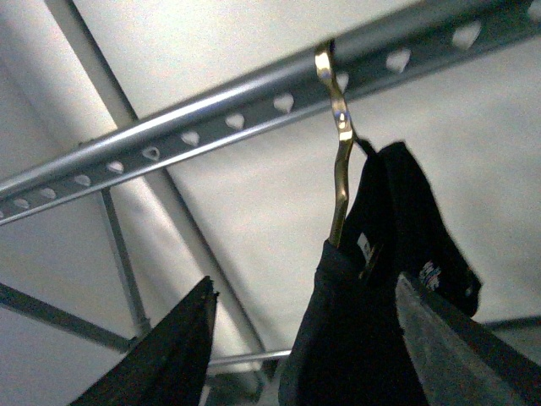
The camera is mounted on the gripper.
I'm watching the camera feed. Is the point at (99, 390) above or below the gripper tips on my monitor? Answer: The point at (99, 390) appears below the gripper tips in the 2D image.
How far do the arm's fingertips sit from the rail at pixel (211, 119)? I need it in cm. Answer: About 24.4 centimeters straight-line.
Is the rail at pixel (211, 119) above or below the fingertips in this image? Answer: The rail at pixel (211, 119) appears above the fingertips in the image.
